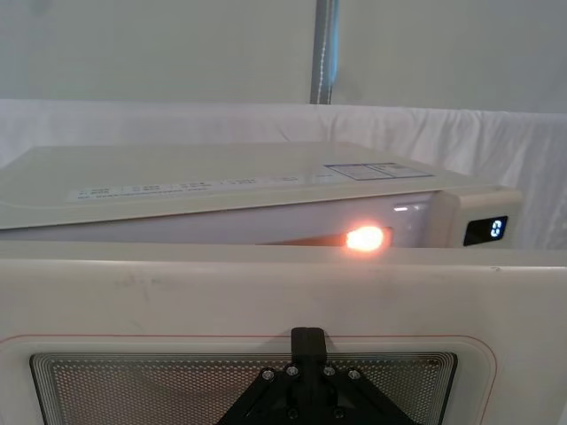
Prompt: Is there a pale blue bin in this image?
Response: no

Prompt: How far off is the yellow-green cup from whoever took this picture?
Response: not visible

